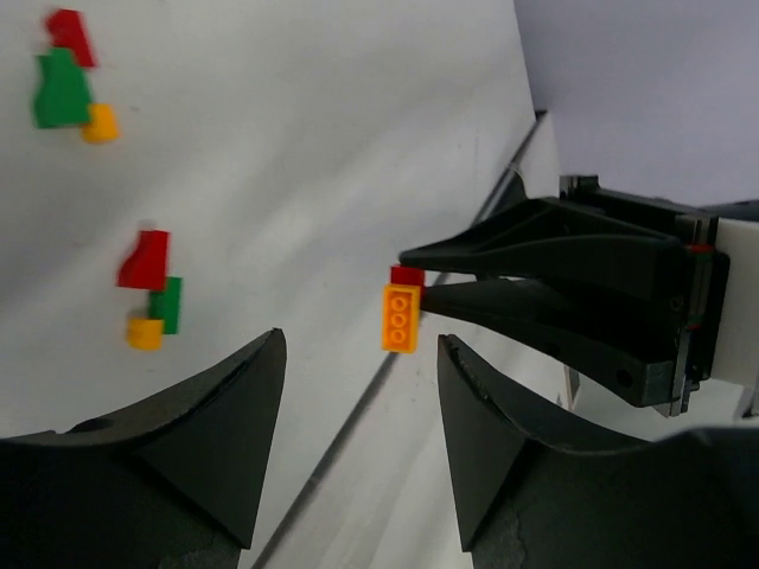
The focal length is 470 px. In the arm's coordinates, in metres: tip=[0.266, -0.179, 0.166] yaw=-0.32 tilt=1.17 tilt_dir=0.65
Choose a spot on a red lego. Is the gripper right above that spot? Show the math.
Red lego: at (144, 269)
Where the gripper would land: (130, 314)
Gap right in the image ≈ 0.002 m
Gap up in the image ≈ 0.024 m
Image right, in the arm's axes = (cos(yaw), sin(yaw)) = (cos(-0.32), sin(-0.32)) = (0.949, -0.315)
Image up, in the arm's axes = (-sin(yaw), cos(yaw)) = (0.315, 0.949)
Move = gap right × image right + gap up × image up = 0.002 × (0.949, -0.315) + 0.024 × (0.315, 0.949) = (0.009, 0.022) m
New position = tip + move = (0.266, -0.179) + (0.009, 0.022) = (0.275, -0.157) m
Length of the move = √(0.009² + 0.022²) = 0.024 m
Lined up (within 0.02 m)? 0.024 ≥ 0.02, so no
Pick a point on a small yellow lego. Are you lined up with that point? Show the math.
Small yellow lego: at (401, 296)
Where the gripper would land: (130, 314)
Gap right in the image ≈ 0.070 m
Gap up in the image ≈ 0.012 m
Image right, in the arm's axes = (cos(yaw), sin(yaw)) = (cos(-0.32), sin(-0.32)) = (0.949, -0.315)
Image up, in the arm's axes = (-sin(yaw), cos(yaw)) = (0.315, 0.949)
Move = gap right × image right + gap up × image up = 0.070 × (0.949, -0.315) + 0.012 × (0.315, 0.949) = (0.070, -0.011) m
New position = tip + move = (0.266, -0.179) + (0.070, -0.011) = (0.336, -0.190) m
Length of the move = √(0.070² + (-0.011)²) = 0.071 m
Lined up (within 0.02 m)? 0.071 ≥ 0.02, so no
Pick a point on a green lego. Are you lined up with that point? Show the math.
Green lego: at (64, 97)
Where the gripper would land: (130, 314)
Gap right in the image ≈ -0.036 m
Gap up in the image ≈ 0.100 m
Image right, in the arm's axes = (cos(yaw), sin(yaw)) = (cos(-0.32), sin(-0.32)) = (0.949, -0.315)
Image up, in the arm's axes = (-sin(yaw), cos(yaw)) = (0.315, 0.949)
Move = gap right × image right + gap up × image up = -0.036 × (0.949, -0.315) + 0.100 × (0.315, 0.949) = (-0.003, 0.106) m
New position = tip + move = (0.266, -0.179) + (-0.003, 0.106) = (0.263, -0.073) m
Length of the move = √((-0.003)² + 0.106²) = 0.106 m
Lined up (within 0.02 m)? 0.106 ≥ 0.02, so no
